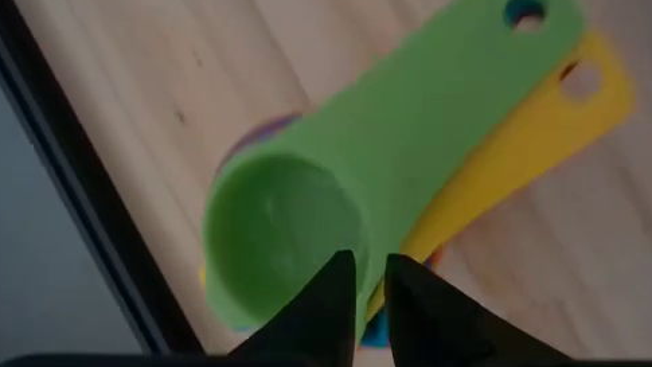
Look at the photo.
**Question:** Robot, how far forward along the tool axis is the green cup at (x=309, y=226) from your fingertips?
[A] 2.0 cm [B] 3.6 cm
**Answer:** [B] 3.6 cm

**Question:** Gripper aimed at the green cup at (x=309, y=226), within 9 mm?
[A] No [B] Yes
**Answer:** [A] No

